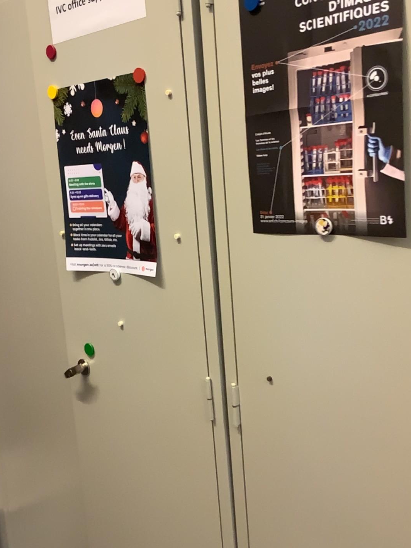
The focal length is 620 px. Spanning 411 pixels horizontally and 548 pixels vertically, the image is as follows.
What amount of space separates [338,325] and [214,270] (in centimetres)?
28

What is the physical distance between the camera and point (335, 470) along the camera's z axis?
1.10m

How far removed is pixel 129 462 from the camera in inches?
58.8

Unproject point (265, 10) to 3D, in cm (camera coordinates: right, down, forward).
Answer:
(10, -44, 101)

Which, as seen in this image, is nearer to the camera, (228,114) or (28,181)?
(228,114)

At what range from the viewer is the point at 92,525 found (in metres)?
1.65

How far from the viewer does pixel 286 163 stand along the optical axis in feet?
3.41

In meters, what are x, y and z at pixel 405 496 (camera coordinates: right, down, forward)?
(0.32, 0.36, 1.01)

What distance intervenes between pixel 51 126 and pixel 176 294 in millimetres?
525

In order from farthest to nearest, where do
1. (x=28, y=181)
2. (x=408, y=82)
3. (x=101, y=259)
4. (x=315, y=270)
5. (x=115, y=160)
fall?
(x=28, y=181) → (x=101, y=259) → (x=115, y=160) → (x=315, y=270) → (x=408, y=82)

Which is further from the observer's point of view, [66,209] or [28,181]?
[28,181]

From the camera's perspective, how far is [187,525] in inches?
55.1

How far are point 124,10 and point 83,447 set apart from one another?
3.50ft

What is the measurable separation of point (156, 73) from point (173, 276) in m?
0.41

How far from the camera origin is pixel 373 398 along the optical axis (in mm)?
1015

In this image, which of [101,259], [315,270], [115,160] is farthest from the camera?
[101,259]

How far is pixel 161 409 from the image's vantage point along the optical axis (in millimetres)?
1381

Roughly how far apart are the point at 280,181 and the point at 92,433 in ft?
2.85

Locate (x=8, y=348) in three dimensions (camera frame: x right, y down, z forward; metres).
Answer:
(-0.58, 0.22, 1.81)

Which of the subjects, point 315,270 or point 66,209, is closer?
point 315,270

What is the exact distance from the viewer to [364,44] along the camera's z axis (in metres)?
0.89

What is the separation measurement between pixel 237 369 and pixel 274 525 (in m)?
0.31

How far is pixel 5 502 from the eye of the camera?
6.67 feet
